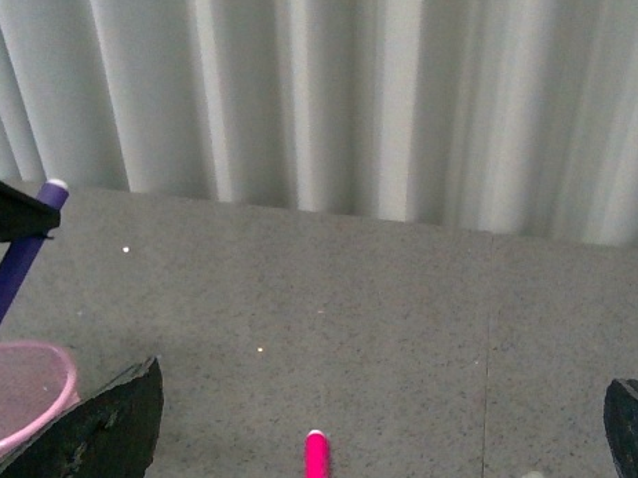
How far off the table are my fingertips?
Roughly 9.5 in
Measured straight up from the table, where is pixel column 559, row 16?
Roughly 9.6 in
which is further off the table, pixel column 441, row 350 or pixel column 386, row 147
Pixel column 386, row 147
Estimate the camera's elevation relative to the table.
Roughly 12.4 in
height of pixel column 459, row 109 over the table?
Roughly 5.4 in
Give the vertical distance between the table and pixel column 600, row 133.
Roughly 4.9 in
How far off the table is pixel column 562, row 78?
Roughly 7.1 in
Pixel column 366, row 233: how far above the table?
Roughly 0.0 in
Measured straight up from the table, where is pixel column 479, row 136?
Roughly 4.3 in
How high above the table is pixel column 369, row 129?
Roughly 4.1 in
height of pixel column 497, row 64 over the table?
Roughly 7.5 in
